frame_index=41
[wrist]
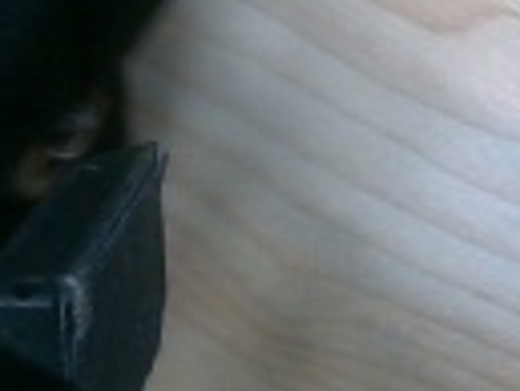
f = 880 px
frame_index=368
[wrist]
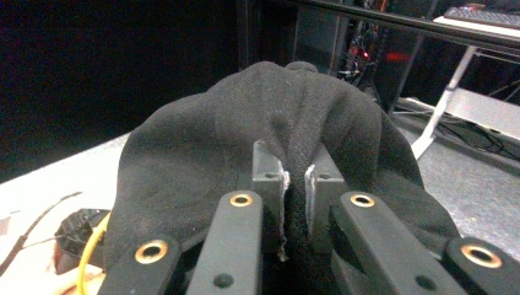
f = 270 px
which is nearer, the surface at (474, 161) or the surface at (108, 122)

the surface at (108, 122)

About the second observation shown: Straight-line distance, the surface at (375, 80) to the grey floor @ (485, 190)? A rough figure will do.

98 cm

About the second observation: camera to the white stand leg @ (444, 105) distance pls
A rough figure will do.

142 cm

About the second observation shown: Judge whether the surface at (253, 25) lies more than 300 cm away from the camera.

no

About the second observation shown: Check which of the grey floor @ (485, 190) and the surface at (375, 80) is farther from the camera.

the surface at (375, 80)

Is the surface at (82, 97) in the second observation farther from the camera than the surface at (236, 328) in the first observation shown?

yes

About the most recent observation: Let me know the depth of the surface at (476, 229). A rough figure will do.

117 cm

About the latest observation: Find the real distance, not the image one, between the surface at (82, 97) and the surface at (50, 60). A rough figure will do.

18 cm

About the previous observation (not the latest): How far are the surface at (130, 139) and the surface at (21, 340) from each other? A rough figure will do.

9 cm

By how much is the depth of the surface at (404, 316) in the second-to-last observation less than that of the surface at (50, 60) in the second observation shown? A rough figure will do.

82 cm

